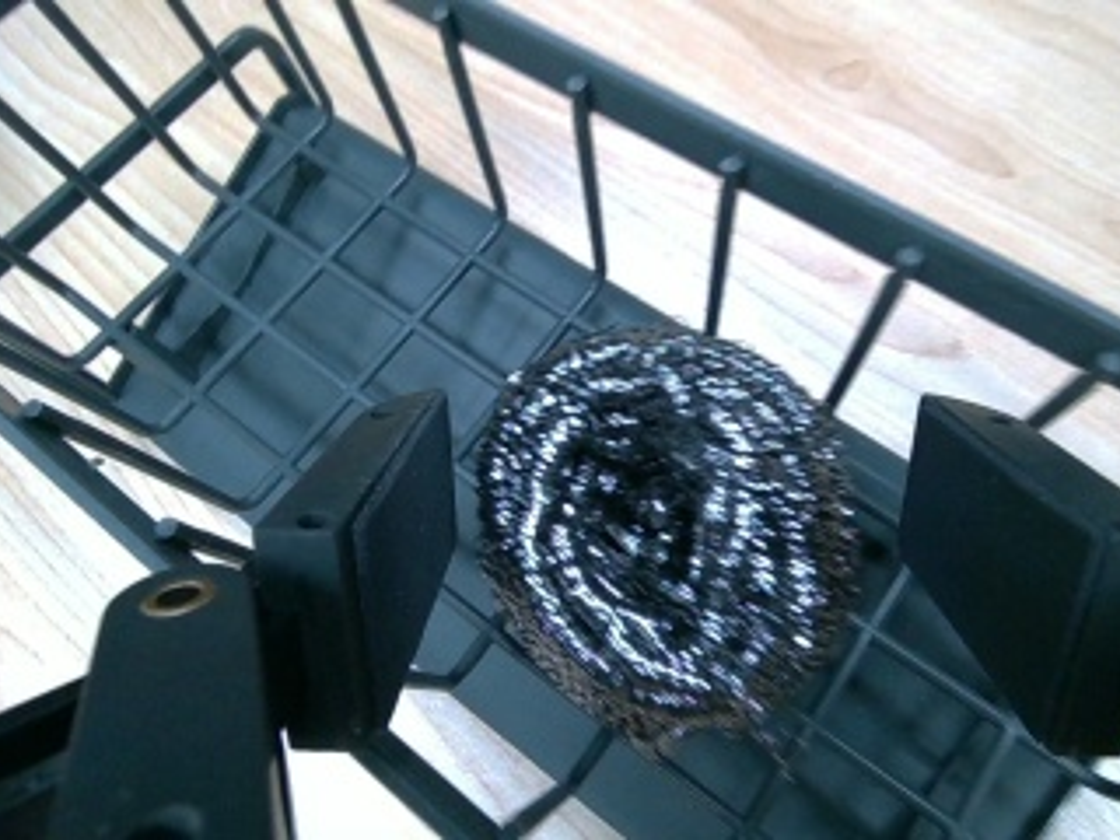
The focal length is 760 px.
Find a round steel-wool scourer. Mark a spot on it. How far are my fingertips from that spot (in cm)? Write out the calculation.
Where the fingertips would meet: pixel (678, 464), depth ≈ 11.2 cm
Round steel-wool scourer: pixel (666, 523), depth ≈ 9.5 cm
Forward = object depth − fingertip depth = 9.5 − 11.2 = -1.7 cm
Right of the fingertips ≈ -0.3 cm
Down from the fingertips ≈ 0.6 cm
Total distance = √(forward² + right² + down²) = √((-1.7)² + (-0.3)² + 0.6²) = 1.8 cm
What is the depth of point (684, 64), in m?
0.24
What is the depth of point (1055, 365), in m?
0.20
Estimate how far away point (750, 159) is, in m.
0.10
